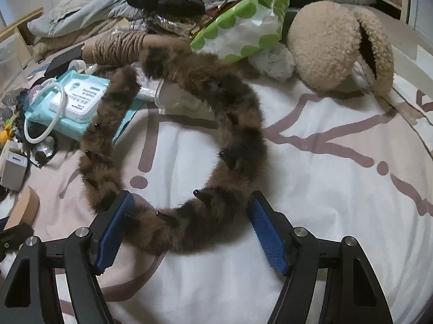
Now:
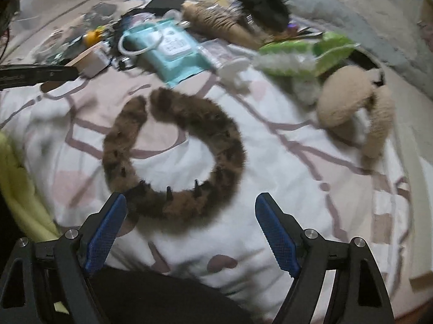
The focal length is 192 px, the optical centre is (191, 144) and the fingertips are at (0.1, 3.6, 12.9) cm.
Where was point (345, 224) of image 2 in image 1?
[420, 190]
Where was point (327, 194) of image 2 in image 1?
[391, 174]
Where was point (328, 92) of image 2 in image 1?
[303, 48]
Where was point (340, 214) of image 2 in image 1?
[413, 185]
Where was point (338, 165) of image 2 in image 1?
[370, 128]
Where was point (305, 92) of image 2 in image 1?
[277, 64]
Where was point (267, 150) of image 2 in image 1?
[293, 174]
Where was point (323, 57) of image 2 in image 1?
[274, 11]
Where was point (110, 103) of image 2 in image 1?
[46, 223]
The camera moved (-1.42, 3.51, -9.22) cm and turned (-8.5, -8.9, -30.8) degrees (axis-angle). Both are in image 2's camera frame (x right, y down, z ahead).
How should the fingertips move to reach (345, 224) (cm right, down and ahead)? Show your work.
Match in image 1: (420, 190)
Lens distortion: too large to triangulate
Depth ~ 13.6 cm
Right of the camera ~ 15.9 cm
Down from the camera ~ 8.3 cm
From the fingertips = (right, down, depth) - fingertips = (15.9, 8.3, 13.6) - (0.1, 3.6, 12.9) = (15.8, 4.7, 0.7) cm
Is that point where the fingertips would close? no
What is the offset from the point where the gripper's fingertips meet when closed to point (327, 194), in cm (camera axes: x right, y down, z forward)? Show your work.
Match in image 1: (391, 174)
Lens distortion: too large to triangulate
Depth ~ 16.2 cm
Right of the camera ~ 14.6 cm
Down from the camera ~ 5.4 cm
From the fingertips = (right, down, depth) - fingertips = (14.6, 5.4, 16.2) - (0.1, 3.6, 12.9) = (14.5, 1.8, 3.3) cm
Is that point where the fingertips would close? no
